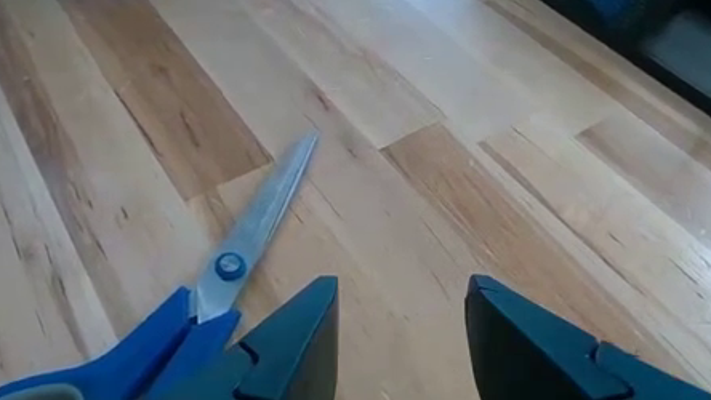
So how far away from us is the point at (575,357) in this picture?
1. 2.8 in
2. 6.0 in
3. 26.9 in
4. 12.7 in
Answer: 1
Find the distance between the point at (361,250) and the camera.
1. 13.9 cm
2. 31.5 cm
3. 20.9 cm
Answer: 3
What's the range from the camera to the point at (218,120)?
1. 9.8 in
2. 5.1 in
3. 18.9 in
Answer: 1
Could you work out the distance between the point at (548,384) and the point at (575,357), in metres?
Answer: 0.005 m.
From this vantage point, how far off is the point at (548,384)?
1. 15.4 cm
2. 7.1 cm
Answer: 2
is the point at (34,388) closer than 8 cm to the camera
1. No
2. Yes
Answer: 1
